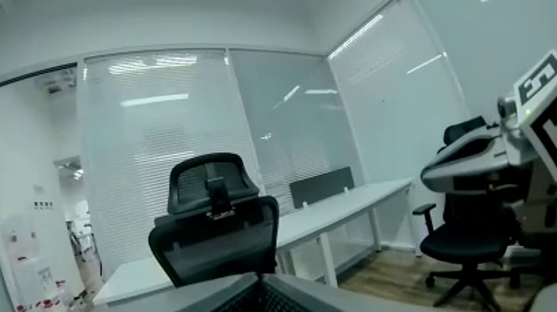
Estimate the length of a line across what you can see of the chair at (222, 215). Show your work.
True span ≈ 49.3 cm
Edges: (154, 225), (278, 208)
Span in the image = √((278 - 154)² + (225 - 208)²) = 125 px
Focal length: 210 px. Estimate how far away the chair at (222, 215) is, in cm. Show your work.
Distance = focal length × true span / span in the image = 210 × 49.3 / 125 = 82.8 cm
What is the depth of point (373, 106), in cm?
204.0
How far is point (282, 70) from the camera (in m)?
2.12
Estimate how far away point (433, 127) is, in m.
1.52
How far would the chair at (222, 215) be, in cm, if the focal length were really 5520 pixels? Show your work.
Distance = focal length × true span / span in the image = 5520 × 49.3 / 125 = 2177.1 cm
